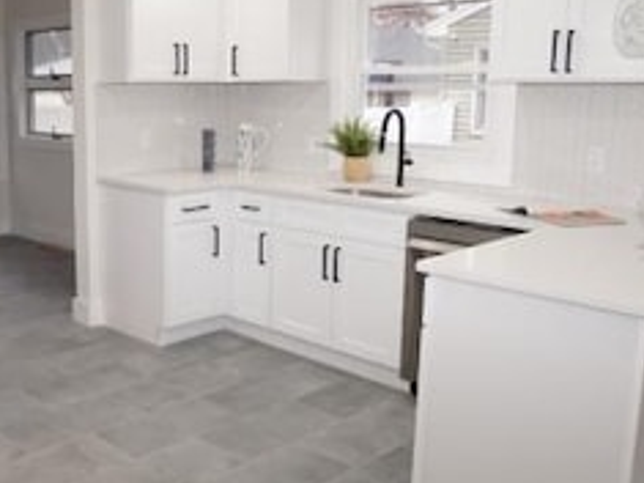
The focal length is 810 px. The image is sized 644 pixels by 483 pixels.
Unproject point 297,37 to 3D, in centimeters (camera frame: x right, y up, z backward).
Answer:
(-17, 119, -478)

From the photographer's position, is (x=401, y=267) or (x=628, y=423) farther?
(x=401, y=267)

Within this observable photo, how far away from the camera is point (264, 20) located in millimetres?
4829

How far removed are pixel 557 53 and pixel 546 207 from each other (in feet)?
2.38

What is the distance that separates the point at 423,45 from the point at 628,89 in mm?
1194

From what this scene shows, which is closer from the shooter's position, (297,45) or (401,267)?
(401,267)

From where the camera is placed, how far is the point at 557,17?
3.69 metres

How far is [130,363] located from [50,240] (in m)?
3.50

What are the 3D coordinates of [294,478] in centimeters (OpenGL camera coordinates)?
(-12, -92, -320)

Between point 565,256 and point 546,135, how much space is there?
56.6 inches

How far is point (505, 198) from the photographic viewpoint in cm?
426

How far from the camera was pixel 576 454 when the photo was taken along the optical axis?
2.52 meters

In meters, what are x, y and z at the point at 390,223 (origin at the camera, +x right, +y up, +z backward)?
(0.30, 0.09, -4.07)

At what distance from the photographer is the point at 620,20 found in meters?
2.58

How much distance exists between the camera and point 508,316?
8.53 ft

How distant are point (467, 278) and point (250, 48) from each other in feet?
9.16

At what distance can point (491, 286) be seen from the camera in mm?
2594

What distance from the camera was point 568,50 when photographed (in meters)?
3.68

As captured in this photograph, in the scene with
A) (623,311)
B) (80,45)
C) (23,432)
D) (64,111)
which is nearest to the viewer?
(623,311)

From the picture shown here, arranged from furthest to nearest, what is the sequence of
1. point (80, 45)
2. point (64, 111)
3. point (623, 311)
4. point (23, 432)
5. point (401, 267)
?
point (64, 111), point (80, 45), point (401, 267), point (23, 432), point (623, 311)

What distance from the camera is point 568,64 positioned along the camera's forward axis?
3692 mm

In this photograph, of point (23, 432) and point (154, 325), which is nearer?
point (23, 432)

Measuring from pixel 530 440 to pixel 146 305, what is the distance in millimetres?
2647
